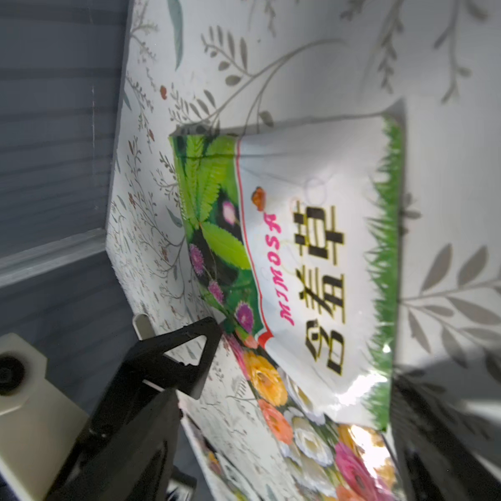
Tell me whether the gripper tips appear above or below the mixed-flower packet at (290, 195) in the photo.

below

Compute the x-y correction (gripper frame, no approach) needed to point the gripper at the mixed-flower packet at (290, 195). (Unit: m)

0.000 m right / 0.059 m up

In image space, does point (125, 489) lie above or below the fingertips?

below

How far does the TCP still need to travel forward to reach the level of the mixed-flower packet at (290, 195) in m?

0.033 m

